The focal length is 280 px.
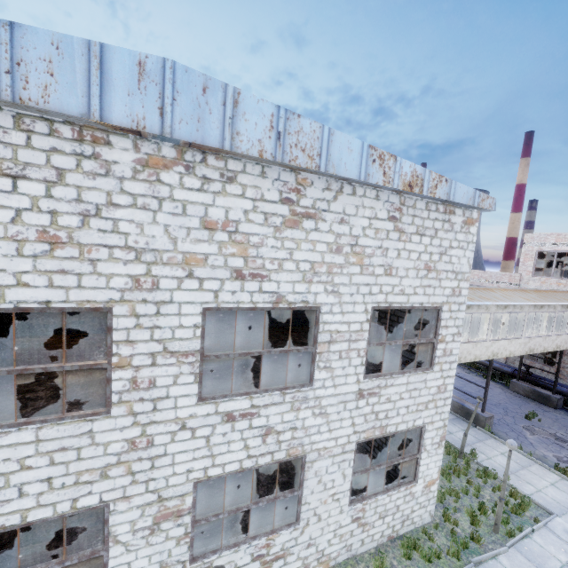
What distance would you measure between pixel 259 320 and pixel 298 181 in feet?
36.8

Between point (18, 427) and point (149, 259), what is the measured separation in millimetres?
3636

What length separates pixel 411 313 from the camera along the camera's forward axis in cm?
1105

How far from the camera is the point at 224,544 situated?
23.1 feet

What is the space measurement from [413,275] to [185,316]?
20.8ft

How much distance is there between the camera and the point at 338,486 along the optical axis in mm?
8164

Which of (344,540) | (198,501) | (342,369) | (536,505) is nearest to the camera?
(342,369)

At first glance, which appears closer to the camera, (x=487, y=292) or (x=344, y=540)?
(x=344, y=540)

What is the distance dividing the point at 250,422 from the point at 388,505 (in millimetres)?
6162

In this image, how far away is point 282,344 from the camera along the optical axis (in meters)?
13.9

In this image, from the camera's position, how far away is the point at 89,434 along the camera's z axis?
5375 mm

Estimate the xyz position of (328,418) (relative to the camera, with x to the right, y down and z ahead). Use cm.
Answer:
(121, 364, 769)

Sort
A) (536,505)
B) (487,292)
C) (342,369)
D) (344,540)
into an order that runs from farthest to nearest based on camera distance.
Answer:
(487,292) → (536,505) → (344,540) → (342,369)

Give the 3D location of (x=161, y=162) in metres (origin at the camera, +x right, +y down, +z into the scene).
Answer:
(-2.26, -2.25, 5.27)

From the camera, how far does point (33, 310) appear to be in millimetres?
4812

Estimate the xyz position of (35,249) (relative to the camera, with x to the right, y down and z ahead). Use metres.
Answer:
(-4.10, -0.56, 4.69)

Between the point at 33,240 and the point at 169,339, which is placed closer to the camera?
the point at 33,240

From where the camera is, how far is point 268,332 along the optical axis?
1583 cm

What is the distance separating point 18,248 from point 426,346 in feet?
37.8

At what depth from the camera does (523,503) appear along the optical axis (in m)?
11.2

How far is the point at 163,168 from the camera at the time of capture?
5289 mm

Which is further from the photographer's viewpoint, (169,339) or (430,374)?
(430,374)

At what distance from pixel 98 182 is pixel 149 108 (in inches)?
60.5
